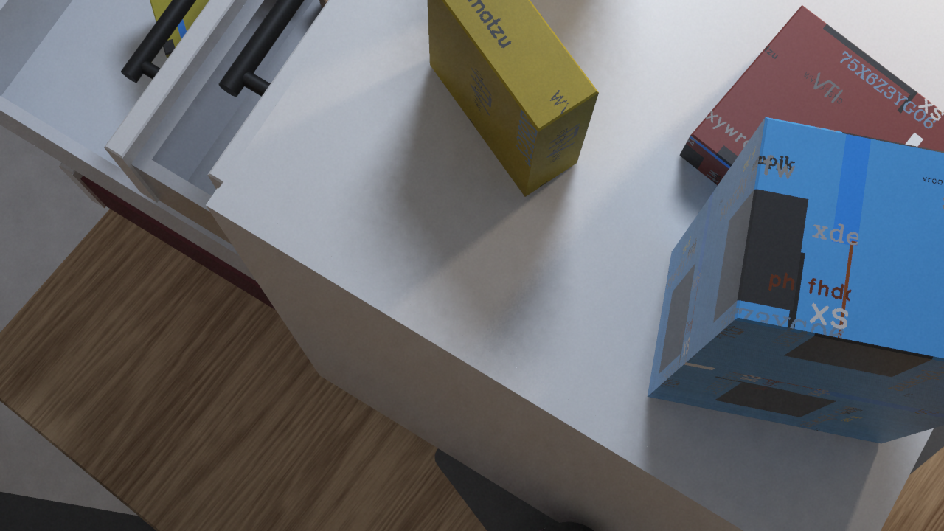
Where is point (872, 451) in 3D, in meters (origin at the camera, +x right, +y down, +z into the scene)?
(0.170, 0.079, 0.537)

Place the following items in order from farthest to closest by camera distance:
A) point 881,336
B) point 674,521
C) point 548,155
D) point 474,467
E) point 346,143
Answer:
point 474,467 → point 674,521 → point 346,143 → point 548,155 → point 881,336

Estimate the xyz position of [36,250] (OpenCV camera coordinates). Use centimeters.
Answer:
(-70.1, -2.4, 203.5)

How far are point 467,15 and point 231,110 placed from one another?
31.3cm

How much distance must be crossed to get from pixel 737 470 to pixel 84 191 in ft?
1.905

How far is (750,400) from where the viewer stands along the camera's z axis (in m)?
0.499

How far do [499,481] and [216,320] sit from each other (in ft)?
0.898

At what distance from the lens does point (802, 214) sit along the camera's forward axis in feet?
1.254

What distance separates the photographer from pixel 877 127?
54.1cm

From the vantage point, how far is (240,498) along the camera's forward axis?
1.019 m

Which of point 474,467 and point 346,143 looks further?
point 474,467

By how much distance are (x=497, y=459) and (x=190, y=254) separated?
0.277 m

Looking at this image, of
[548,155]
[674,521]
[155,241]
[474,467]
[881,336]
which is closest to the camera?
[881,336]

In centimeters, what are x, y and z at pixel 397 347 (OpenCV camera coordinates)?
(-3.6, 4.0, 62.1)

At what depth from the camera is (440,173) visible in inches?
22.16

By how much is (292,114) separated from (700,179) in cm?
18.5

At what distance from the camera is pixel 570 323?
0.548 metres

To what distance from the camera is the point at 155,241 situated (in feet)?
3.505

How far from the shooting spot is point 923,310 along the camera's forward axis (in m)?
0.376

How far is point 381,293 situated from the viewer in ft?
1.801

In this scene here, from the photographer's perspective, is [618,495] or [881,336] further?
[618,495]

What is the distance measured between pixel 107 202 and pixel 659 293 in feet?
1.710
